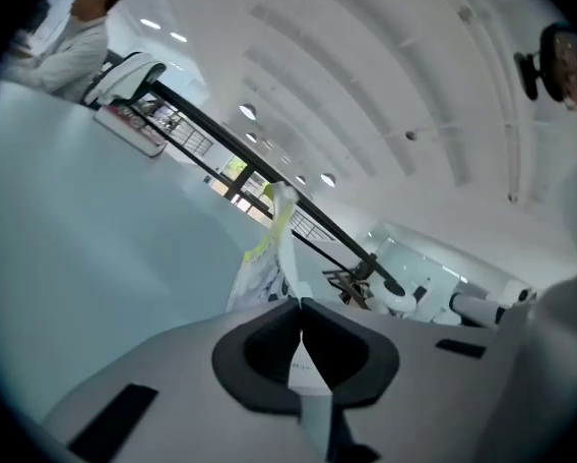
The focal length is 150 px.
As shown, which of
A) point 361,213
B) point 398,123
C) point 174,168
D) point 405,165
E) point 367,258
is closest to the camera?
point 174,168

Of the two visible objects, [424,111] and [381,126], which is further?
[381,126]

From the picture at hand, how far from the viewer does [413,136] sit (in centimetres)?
162.7

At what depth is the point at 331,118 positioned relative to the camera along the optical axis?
366.5cm

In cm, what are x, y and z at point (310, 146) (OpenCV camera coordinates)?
(80.4, -328.4, 537.0)

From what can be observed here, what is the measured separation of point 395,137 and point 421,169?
104.3 centimetres

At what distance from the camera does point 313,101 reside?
346.5 cm

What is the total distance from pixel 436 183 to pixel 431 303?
3128 millimetres

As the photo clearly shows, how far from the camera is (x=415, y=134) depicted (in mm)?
1595

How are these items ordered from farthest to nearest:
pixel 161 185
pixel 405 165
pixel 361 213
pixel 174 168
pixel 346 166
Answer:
pixel 346 166
pixel 361 213
pixel 405 165
pixel 174 168
pixel 161 185

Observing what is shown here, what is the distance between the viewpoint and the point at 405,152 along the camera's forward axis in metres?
2.820

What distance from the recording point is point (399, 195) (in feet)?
11.298

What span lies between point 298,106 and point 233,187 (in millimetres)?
4617

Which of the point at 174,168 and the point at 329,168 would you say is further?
the point at 329,168

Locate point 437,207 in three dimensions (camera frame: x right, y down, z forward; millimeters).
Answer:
(3152, -507, 2406)

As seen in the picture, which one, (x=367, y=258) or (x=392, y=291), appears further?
(x=367, y=258)

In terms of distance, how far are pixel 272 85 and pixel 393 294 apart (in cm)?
552.2

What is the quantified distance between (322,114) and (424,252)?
5147 millimetres

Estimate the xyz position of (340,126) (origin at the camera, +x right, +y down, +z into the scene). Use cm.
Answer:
(146.9, -302.9, 373.5)

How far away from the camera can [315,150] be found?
5.463m

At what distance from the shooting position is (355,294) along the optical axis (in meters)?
0.918

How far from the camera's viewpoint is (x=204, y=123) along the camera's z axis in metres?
0.701

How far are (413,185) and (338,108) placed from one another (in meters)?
2.825
